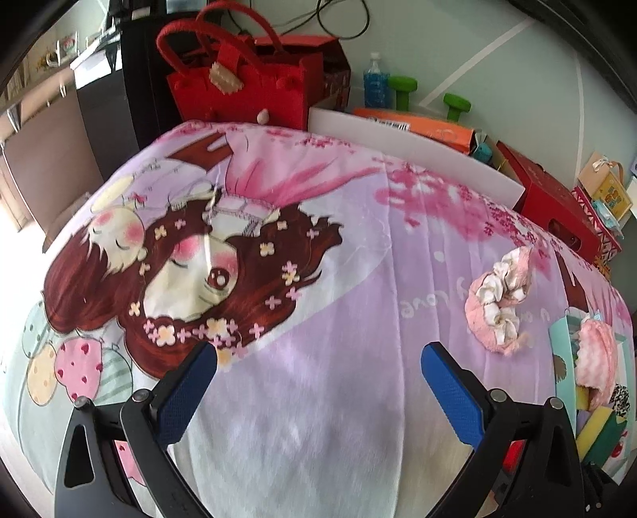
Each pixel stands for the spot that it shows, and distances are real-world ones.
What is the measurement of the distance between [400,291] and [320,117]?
1.089 ft

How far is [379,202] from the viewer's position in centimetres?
25.6

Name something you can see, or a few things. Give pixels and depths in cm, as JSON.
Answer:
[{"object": "blue bottle", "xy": [376, 83], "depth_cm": 45.5}, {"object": "white board", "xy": [398, 147], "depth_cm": 34.5}, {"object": "red felt bag", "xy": [239, 91], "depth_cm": 32.8}]

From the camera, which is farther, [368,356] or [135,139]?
[135,139]

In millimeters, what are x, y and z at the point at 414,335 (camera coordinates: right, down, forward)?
(72, 45, 168)

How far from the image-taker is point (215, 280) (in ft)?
0.58

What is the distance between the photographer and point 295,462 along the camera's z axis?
11.2 cm

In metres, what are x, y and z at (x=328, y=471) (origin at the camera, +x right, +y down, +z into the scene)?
(0.007, 0.117, 0.110)

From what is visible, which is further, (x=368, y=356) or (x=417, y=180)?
(x=417, y=180)

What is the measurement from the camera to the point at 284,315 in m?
0.17

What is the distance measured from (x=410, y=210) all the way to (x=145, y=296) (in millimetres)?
275

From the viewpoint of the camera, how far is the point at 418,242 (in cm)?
22.7

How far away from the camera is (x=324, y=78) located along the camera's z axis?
368mm

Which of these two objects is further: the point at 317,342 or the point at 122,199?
the point at 122,199

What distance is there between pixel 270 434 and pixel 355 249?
159mm

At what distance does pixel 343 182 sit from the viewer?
27.1 centimetres

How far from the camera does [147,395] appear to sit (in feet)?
0.21

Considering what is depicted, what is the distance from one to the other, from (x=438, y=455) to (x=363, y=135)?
0.42 meters
